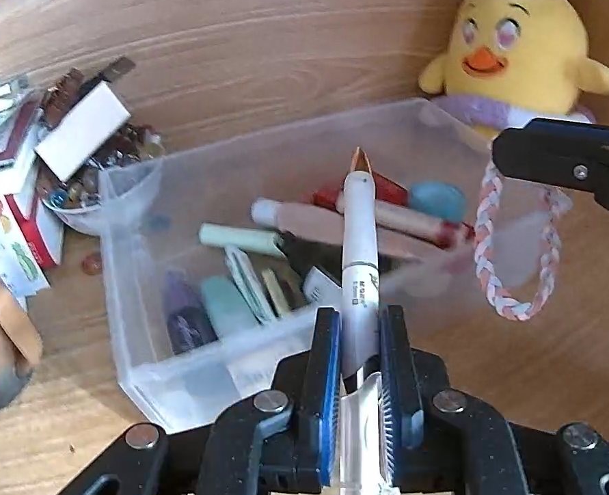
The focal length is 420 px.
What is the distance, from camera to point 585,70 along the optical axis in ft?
0.91

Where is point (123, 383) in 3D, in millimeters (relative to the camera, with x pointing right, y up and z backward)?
(-70, -52, -145)

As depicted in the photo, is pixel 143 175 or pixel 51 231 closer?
pixel 143 175

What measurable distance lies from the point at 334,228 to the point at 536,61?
0.747 feet

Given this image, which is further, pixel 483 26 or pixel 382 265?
pixel 483 26

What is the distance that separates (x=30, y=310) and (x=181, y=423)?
0.574ft

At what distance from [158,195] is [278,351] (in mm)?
160

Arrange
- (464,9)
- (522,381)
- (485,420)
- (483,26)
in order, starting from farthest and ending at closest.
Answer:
(464,9)
(483,26)
(522,381)
(485,420)

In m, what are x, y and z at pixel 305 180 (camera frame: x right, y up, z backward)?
(0.000, 0.052, -0.324)

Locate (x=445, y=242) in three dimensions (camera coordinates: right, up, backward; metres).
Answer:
(0.084, 0.003, -0.242)

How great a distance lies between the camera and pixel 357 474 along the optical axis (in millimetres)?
110

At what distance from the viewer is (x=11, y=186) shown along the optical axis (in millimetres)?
233

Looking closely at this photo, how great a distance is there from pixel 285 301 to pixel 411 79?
317 mm

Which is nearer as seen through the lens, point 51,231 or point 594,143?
point 594,143

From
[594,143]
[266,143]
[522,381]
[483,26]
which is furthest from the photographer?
[483,26]

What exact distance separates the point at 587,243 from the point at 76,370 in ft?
1.29

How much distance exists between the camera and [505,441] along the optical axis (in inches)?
2.54

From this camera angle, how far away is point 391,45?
39.4cm

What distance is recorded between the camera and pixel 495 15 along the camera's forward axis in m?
0.30

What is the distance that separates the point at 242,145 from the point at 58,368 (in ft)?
0.65

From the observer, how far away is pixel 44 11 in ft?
0.83

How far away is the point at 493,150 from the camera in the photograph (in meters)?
0.14

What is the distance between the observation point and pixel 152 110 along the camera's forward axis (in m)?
0.35
